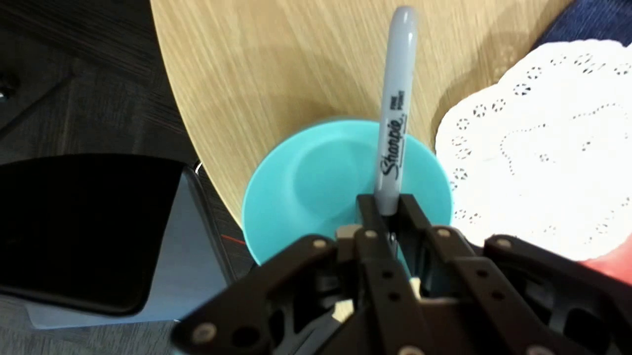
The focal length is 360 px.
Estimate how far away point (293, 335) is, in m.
0.108
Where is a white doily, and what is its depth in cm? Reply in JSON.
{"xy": [542, 148], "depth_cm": 33.1}
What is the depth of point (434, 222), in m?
0.317
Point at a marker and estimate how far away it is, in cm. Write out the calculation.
Location: (395, 113)
Edge pixels: (382, 109), (408, 112)
Apparent size = √((408 - 382)² + (112 - 109)²) = 26 px
Real size ≈ 1.0 cm
Distance = focal length · real size / apparent size = 360 · 1.0 / 26 = 13.8 cm
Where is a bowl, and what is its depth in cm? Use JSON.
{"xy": [316, 188], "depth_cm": 34.3}
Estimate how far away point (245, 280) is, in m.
0.101
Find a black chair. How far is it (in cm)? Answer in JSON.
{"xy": [89, 221], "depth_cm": 43.2}
